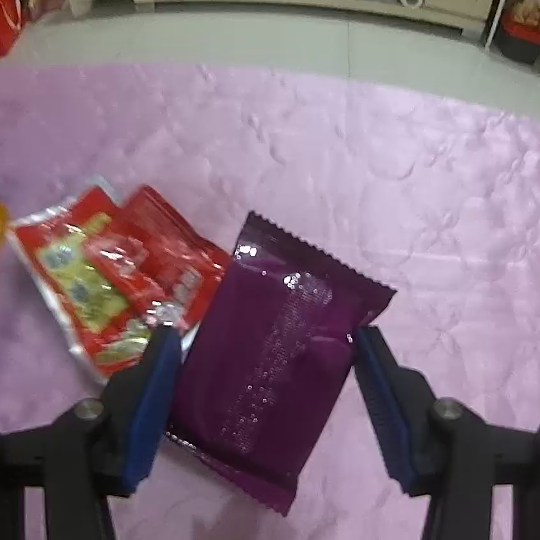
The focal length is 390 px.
If a card slides sideways across the lens and the purple packet at 270,356 is still visible after the red packet at 167,270 is hidden, which side did the card come from, left or right? Answer: Left.
If this photo were rotated 90 degrees counterclockwise, would the purple packet at 270,356 be below or above the red packet at 167,270? Answer: Above.
If the image is covered over from the bottom upward, is the red packet at 167,270 hidden before the purple packet at 270,356? Answer: No.
